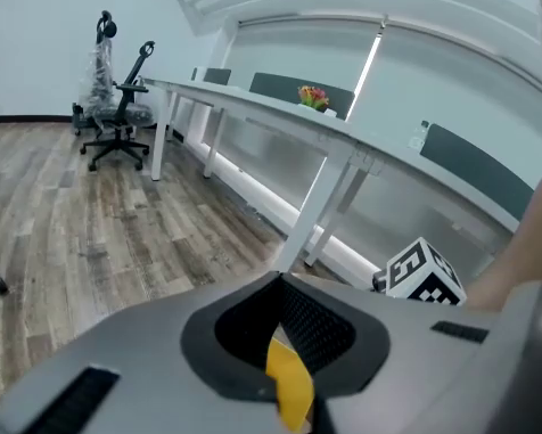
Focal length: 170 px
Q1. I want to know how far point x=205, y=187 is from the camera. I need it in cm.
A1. 140.7 cm

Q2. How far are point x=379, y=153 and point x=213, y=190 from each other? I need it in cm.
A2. 132.5 cm

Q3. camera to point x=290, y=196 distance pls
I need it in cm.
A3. 143.5 cm

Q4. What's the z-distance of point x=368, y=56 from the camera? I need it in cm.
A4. 77.2 cm

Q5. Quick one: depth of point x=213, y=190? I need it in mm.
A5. 1407 mm

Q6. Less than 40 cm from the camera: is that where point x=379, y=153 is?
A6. yes

